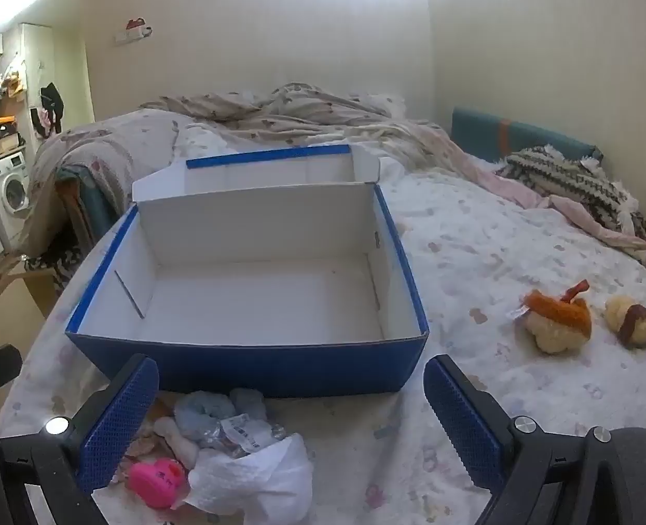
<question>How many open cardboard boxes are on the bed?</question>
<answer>There is one open box on the bed.</answer>
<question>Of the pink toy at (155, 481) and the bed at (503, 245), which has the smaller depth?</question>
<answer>the pink toy</answer>
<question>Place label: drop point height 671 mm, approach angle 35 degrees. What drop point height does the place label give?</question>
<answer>671 mm</answer>
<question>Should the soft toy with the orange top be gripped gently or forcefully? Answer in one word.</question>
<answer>Gently</answer>
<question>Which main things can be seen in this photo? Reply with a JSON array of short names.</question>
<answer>["bed", "open box", "gripper jaws", "stuffed toys", "pink toy", "white crumpled item", "blanket", "washing machine"]</answer>
